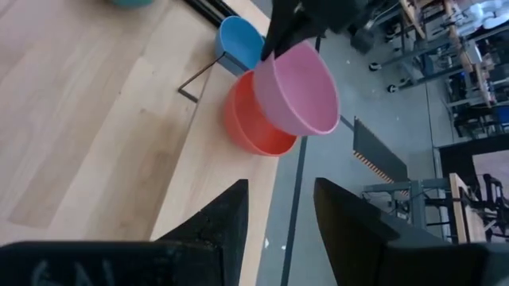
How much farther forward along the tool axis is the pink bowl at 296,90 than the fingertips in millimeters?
Roughly 327 millimeters
